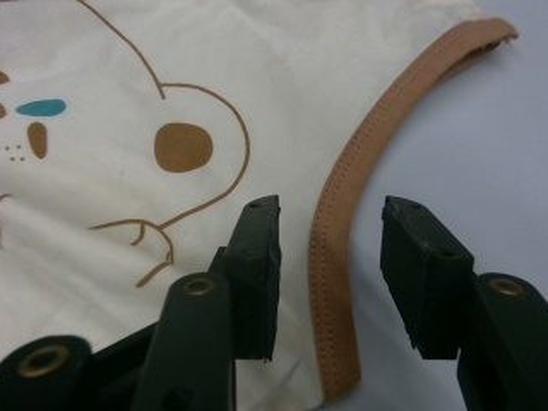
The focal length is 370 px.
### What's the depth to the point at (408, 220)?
roughly 8.6 centimetres

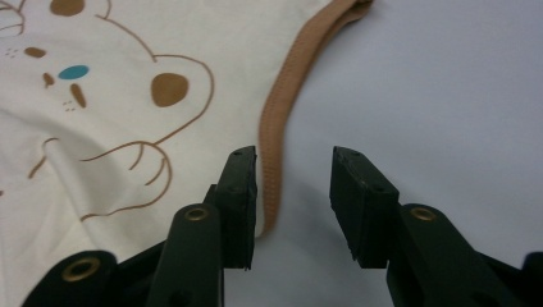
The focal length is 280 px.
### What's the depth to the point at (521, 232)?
roughly 12.0 centimetres

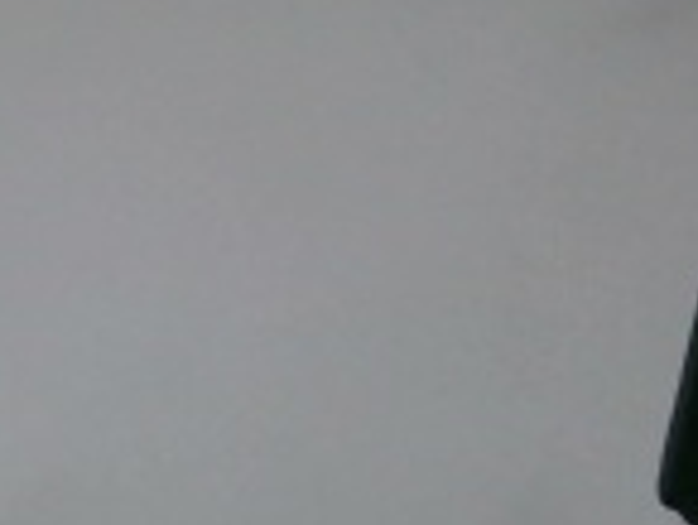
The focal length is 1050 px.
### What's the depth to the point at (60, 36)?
roughly 36.6 centimetres

